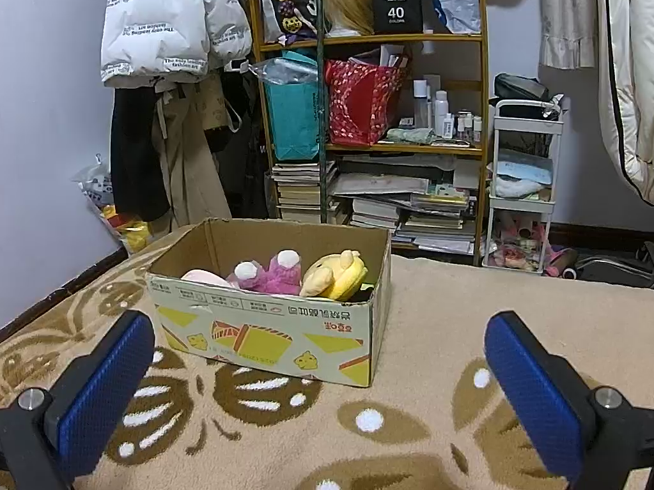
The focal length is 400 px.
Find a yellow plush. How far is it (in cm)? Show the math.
Pixel: (338, 278)
Opposite edges: (308, 270), (363, 278)
Size in the image = sqrt((363 - 308)**2 + (278 - 270)**2) = 56 px
Real size ~ 5.1 cm
Distance from the camera = focal length * real size / size in the image = 400 * 5.1 / 56 = 36.4 cm
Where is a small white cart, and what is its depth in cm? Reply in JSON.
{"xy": [520, 185], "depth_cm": 100.7}
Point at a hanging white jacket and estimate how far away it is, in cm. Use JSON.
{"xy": [175, 13], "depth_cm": 89.3}
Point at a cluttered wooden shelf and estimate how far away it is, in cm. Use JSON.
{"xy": [439, 149], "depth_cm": 109.6}
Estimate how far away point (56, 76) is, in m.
1.099
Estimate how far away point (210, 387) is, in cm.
38.1
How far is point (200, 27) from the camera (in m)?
0.942
